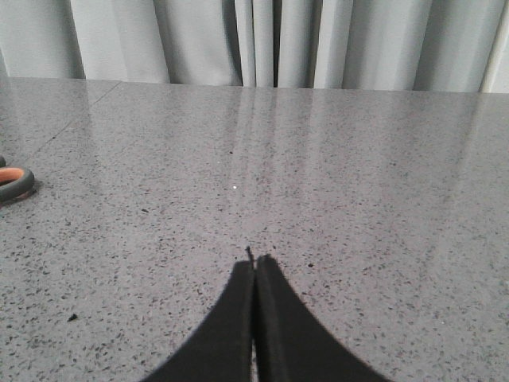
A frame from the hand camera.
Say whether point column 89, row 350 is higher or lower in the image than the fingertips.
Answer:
lower
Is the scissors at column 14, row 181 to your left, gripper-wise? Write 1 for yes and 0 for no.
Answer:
1
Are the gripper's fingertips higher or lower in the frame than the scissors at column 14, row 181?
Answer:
lower
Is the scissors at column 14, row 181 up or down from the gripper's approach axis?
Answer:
down
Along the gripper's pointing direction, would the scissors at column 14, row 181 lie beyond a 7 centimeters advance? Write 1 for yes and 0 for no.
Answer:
1
